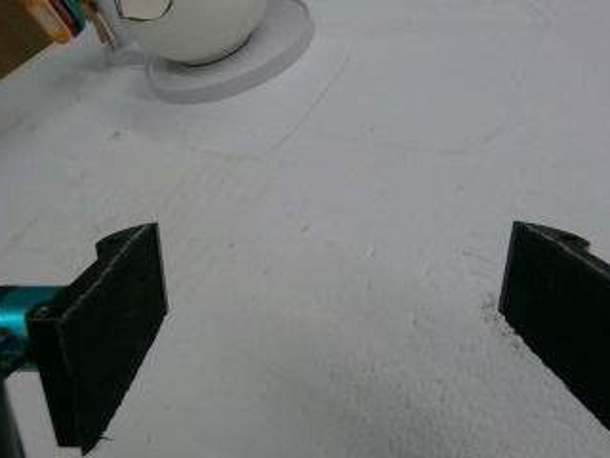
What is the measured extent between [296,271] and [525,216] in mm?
114

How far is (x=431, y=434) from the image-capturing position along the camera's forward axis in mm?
153

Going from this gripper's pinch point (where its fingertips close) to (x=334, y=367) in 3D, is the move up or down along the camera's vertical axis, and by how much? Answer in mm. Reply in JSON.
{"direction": "down", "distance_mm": 53}

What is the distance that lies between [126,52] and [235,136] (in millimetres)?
229

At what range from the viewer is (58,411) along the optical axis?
64mm

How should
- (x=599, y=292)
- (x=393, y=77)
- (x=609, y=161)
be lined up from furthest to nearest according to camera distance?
1. (x=393, y=77)
2. (x=609, y=161)
3. (x=599, y=292)

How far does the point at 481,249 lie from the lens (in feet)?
0.646

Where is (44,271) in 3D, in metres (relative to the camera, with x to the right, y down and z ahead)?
(-0.171, 0.028, 0.264)

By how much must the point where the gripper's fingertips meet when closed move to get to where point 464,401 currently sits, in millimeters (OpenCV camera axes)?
(55, 58, 44)

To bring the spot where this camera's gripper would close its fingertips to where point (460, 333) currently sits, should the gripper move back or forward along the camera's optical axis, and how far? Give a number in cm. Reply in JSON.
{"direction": "forward", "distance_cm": 6.1}

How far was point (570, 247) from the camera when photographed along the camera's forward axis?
8.1 cm

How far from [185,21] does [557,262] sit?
0.317m

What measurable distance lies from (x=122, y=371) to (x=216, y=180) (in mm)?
211

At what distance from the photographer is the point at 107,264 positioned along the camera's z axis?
77 mm

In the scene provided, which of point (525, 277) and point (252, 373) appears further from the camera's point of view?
point (252, 373)

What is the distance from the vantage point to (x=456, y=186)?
0.225 meters

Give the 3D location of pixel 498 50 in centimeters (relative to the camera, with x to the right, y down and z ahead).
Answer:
(13.5, -12.5, 29.3)

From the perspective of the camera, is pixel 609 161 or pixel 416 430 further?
pixel 609 161

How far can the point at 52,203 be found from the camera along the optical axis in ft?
1.027

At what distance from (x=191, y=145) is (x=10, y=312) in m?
0.258

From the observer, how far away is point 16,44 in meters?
1.457

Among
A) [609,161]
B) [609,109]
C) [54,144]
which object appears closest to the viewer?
[609,161]

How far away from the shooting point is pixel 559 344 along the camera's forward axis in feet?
0.271

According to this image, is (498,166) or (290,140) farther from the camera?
(290,140)

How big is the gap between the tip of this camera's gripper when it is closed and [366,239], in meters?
0.108

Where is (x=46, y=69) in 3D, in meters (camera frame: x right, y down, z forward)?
(-0.329, -0.203, 0.511)

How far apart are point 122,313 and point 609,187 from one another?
0.721ft
